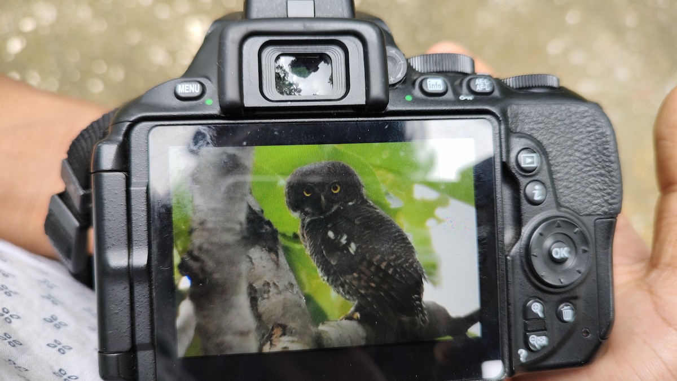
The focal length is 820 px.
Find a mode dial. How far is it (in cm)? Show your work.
Location: (443, 63)
Edge pixels: (409, 62), (474, 64)
Apparent span = √((474 - 409)² + (64 - 62)²) = 65 px
Real span ≈ 1.6 cm
Distance from the camera = focal length × real span / apparent span = 820 × 1.6 / 65 = 20.2 cm
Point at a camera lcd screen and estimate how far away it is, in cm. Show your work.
Location: (325, 249)
Edge pixels: (154, 240), (495, 254)
Apparent span = √((495 - 154)² + (254 - 240)²) = 341 px
Real span ≈ 8.1 cm
Distance from the camera = focal length × real span / apparent span = 820 × 8.1 / 341 = 19.5 cm
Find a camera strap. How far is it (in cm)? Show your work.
Location: (75, 203)
Edge pixels: (70, 272), (92, 122)
Apparent span = √((92 - 70)² + (272 - 122)²) = 152 px
Real span ≈ 4.0 cm
Distance from the camera = focal length × real span / apparent span = 820 × 4.0 / 152 = 21.6 cm
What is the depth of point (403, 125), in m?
0.197
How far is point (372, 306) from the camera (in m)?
0.196
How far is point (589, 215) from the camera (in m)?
0.200
